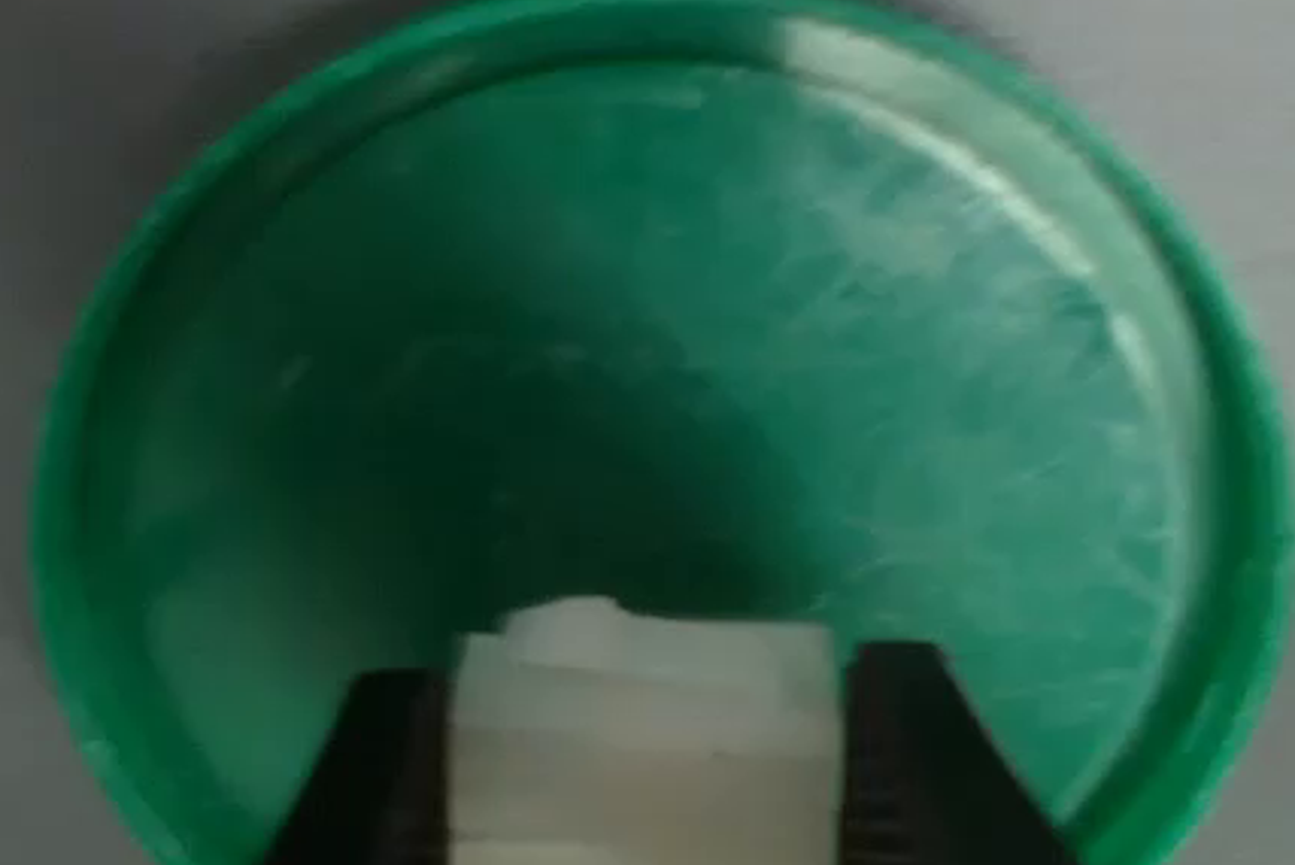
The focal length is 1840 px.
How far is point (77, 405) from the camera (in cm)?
13.6
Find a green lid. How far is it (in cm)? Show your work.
Location: (920, 356)
Opposite edges: (42, 445), (1283, 432)
Span in pixels = √((1283 − 42)² + (445 − 432)²) = 1241 px
Physical span ≈ 9.1 cm
Depth = focal length × physical span ÷ span in pixels = 1840 × 9.1 ÷ 1241 = 13.5 cm
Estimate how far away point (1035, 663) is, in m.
0.140
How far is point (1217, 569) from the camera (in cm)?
13.7
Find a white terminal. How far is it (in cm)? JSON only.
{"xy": [638, 824], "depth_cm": 11.3}
